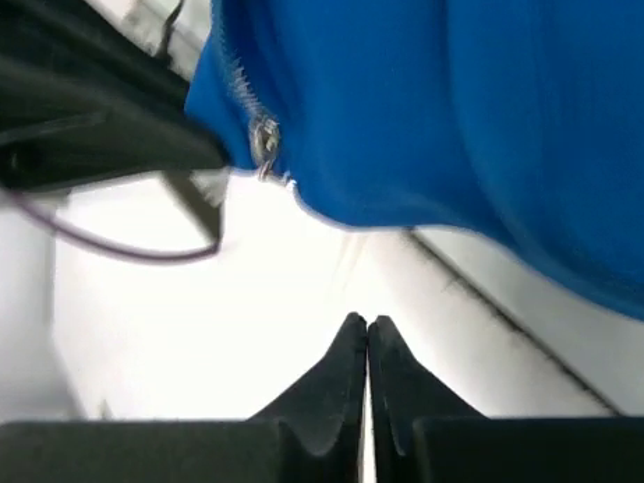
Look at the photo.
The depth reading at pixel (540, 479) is 3.1 centimeters.
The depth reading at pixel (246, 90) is 14.0 centimeters.
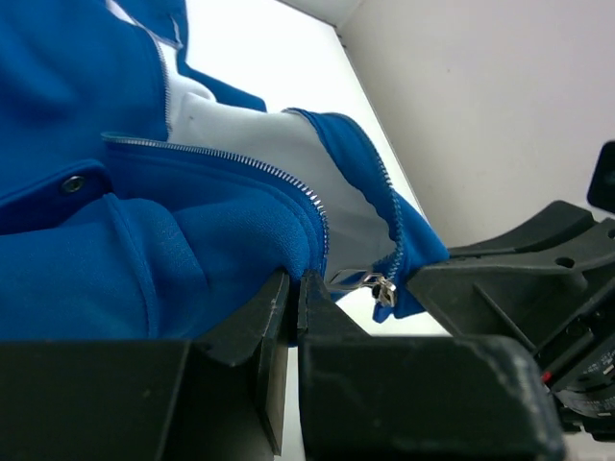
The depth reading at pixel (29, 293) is 14.0 centimeters.
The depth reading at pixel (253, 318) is 9.3 centimeters.
